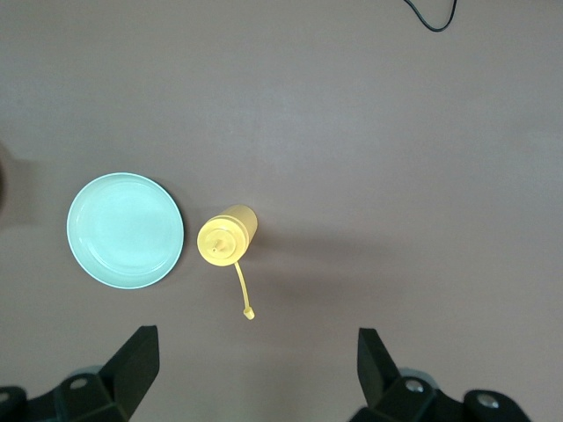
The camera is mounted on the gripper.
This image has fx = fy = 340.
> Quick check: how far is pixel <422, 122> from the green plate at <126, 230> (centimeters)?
About 53.7cm
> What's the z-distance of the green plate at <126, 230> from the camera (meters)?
About 0.586m
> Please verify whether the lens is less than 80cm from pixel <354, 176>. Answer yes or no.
Yes
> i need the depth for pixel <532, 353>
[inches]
About 24.0in
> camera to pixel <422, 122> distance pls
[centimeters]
About 56.8cm
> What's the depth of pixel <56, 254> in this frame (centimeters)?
About 60.1cm
